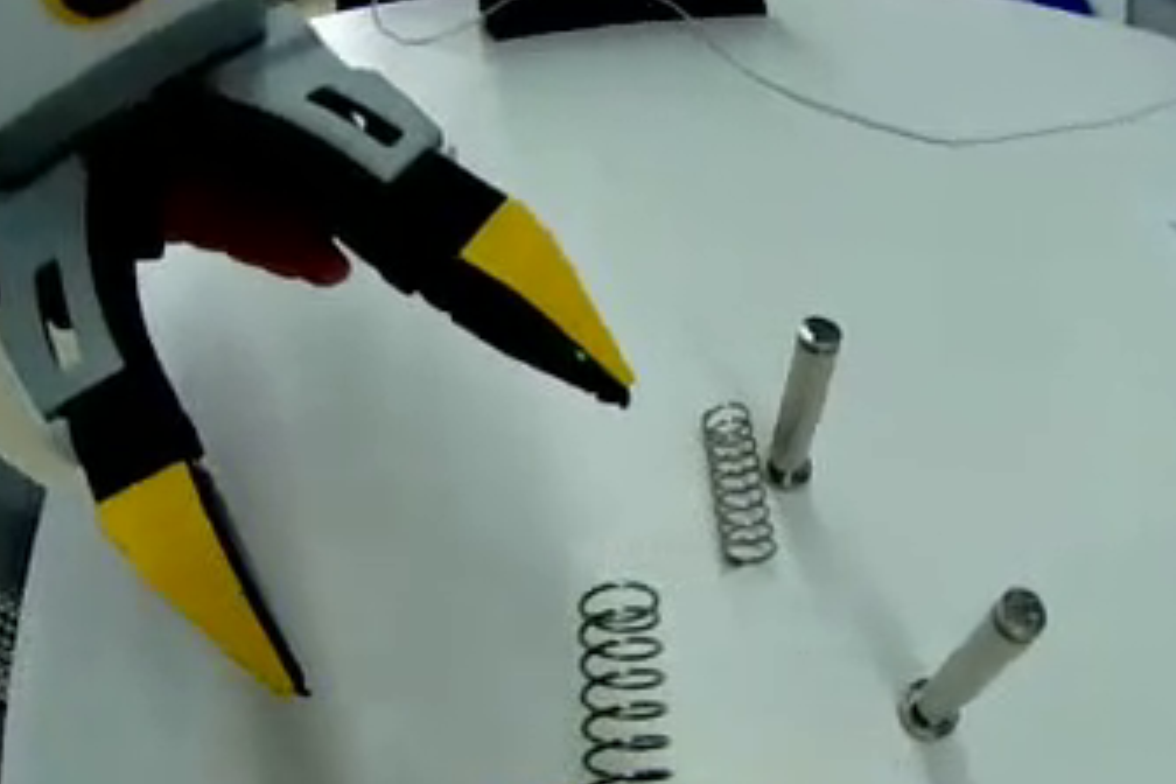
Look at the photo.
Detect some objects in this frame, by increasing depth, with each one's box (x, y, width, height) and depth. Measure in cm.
silver metal pin: [900, 588, 146, 154], 16.6 cm
silver metal pin: [766, 315, 78, 175], 18.0 cm

